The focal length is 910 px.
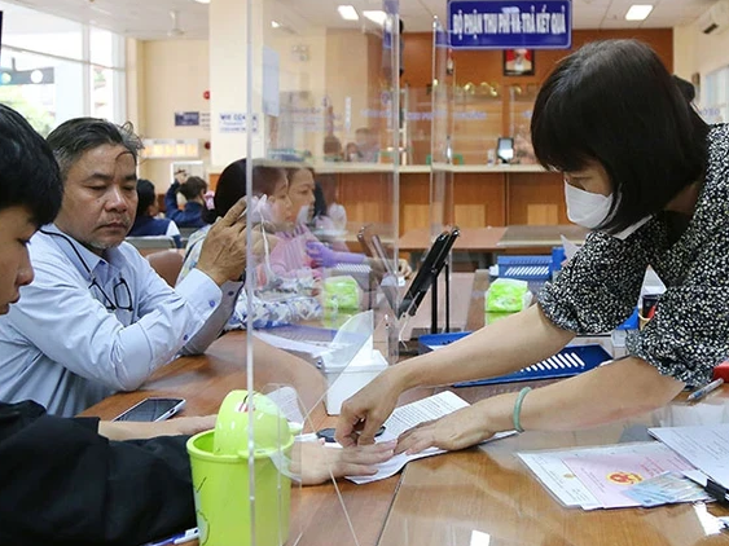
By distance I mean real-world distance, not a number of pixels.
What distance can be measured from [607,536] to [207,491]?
464 mm

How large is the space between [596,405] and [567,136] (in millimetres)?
374

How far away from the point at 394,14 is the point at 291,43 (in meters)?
1.05

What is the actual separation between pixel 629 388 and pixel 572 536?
26 cm

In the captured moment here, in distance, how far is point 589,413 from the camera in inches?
50.7

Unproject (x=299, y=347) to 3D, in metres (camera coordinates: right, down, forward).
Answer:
(-0.09, 0.10, 1.25)

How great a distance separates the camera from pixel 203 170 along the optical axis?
13989 millimetres

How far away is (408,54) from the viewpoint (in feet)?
43.9

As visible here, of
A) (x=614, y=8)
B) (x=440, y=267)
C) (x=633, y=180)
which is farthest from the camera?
(x=614, y=8)

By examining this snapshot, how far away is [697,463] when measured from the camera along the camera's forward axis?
4.17ft

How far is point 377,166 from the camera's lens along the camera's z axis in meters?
2.03

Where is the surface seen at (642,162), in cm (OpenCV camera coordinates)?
(37, -15, 120)

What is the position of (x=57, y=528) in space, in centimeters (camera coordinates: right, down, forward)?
(-32, 26, 95)

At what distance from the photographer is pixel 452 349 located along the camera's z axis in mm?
1560

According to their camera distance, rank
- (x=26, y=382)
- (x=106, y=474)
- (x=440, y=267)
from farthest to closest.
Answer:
1. (x=440, y=267)
2. (x=26, y=382)
3. (x=106, y=474)

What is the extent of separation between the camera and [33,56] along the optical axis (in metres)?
12.1

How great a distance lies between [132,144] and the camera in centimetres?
220

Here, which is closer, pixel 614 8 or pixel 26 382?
pixel 26 382

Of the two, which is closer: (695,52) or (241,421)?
(241,421)

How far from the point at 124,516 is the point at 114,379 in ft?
2.74

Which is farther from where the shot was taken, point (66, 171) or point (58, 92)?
point (58, 92)

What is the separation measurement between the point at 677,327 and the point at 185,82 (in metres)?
13.7

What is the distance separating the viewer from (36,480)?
94 centimetres
